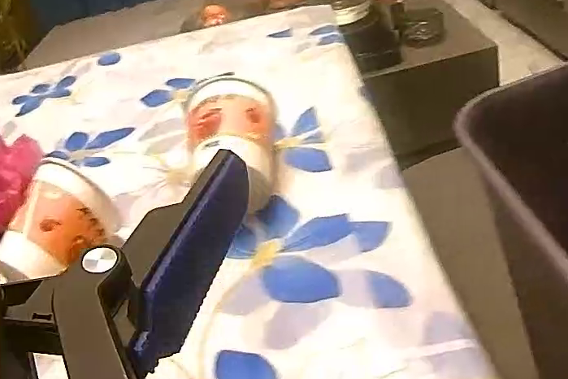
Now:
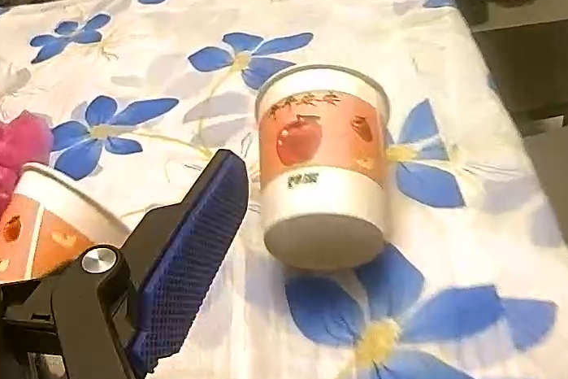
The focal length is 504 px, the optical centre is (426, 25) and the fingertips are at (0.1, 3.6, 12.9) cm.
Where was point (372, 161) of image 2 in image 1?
[259, 135]
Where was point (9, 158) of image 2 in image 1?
[15, 167]
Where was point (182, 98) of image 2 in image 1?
[137, 126]
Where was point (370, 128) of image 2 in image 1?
[258, 114]
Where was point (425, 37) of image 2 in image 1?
[316, 66]
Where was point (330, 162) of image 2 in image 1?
[228, 133]
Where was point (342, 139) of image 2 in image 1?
[237, 121]
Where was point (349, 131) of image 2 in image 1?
[242, 116]
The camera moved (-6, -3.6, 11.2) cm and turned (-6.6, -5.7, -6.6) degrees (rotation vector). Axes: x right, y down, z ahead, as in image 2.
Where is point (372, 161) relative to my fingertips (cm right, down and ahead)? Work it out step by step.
In image 1: (259, 135)
Lens distortion: small
With the camera's turn undone = (259, 135) rotated by (6.6, 5.7, 6.6) degrees = (307, 57)
Parallax in y = 57 - 161 = -104 px
Pixels from centre = 57 - 25 = 32 px
Depth = (focal length * move down - pixels from centre * move ahead) / parallax = (504 * (-3.6) - 32 * 11.2) / (-104) = (-1814.4 - 358.4) / (-104) = -2172.8 / (-104) = 20.9 cm
Right of the camera ≈ -2.3 cm
Down from the camera ≈ 5.8 cm
Offset = (right, down, depth) - fingertips = (-2.3, 5.8, 20.9) - (0.1, 3.6, 12.9) = (-2.4, 2.2, 8.0) cm
Would the fingertips close on that exact spot? no
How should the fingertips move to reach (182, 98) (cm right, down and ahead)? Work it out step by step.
In image 1: (137, 126)
Lens distortion: too large to triangulate
Estimated depth ≈ 32.8 cm
Right of the camera ≈ -17.5 cm
Down from the camera ≈ 5.3 cm
Offset = (right, down, depth) - fingertips = (-17.5, 5.3, 32.8) - (0.1, 3.6, 12.9) = (-17.6, 1.7, 19.9) cm
Would the fingertips close on that exact spot? no
